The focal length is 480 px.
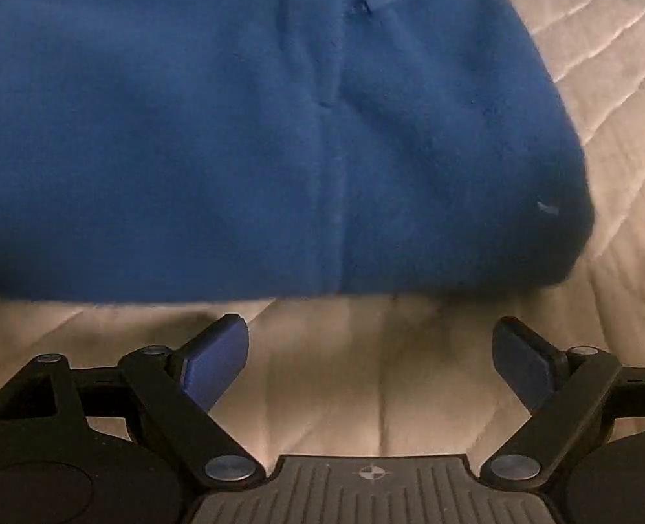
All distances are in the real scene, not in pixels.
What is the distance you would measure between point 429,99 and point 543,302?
0.11 m

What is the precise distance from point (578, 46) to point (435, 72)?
0.22 metres

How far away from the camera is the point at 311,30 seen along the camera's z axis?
217mm

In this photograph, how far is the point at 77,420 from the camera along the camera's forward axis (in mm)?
72

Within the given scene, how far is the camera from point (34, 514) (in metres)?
0.05

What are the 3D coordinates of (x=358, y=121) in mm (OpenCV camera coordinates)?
(15, -61, 203)

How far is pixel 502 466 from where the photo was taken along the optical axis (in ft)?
0.20

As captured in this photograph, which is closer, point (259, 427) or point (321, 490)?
point (321, 490)

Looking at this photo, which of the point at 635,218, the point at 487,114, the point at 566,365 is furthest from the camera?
the point at 635,218

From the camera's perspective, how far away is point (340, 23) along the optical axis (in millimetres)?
222

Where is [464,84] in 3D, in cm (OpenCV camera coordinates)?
(6.8, -8.6, 21.6)

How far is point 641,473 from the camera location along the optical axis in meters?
0.05

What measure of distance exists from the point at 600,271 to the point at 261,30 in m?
0.22

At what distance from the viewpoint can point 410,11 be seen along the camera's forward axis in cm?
23.5

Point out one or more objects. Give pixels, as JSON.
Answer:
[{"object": "dark blue fleece garment", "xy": [192, 94]}]

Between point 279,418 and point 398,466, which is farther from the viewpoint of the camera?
point 279,418

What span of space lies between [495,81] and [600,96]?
0.16 m

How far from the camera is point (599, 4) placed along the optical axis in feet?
1.21
